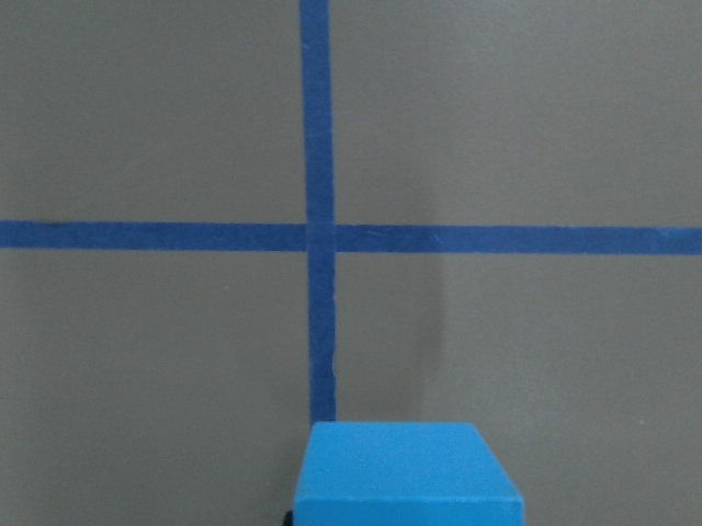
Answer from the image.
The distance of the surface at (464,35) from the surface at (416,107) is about 3cm.
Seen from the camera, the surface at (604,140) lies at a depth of 18cm.
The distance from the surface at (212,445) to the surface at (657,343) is 17cm.
